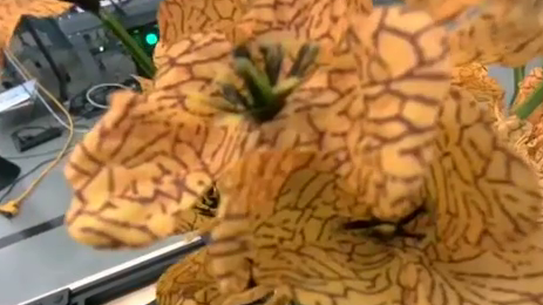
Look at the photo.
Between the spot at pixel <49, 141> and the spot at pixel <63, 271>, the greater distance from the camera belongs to the spot at pixel <49, 141>.
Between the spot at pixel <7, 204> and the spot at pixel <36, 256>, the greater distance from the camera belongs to the spot at pixel <7, 204>.
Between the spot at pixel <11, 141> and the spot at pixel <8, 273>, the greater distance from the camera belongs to the spot at pixel <11, 141>.
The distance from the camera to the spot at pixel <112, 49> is two hundred sixty-eight centimetres.
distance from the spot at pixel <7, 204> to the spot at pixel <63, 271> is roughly sixty-four centimetres
